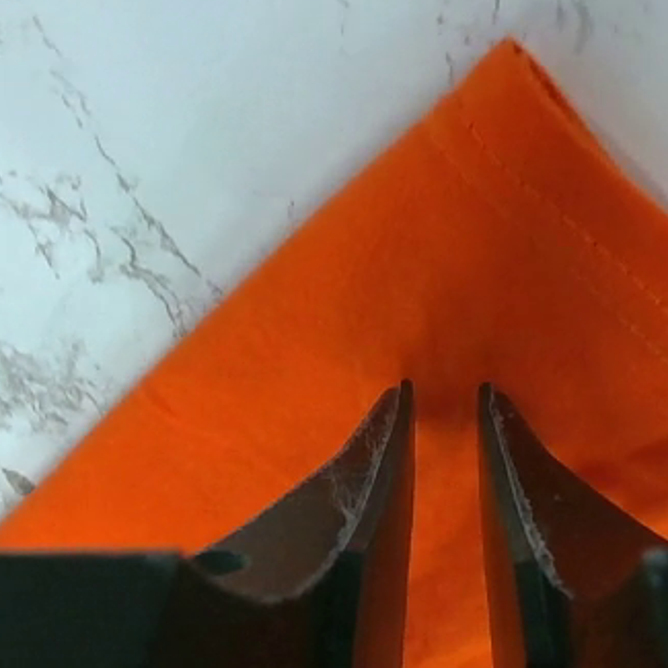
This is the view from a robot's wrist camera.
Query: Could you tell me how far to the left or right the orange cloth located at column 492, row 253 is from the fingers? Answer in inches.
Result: Right: 0.3 inches
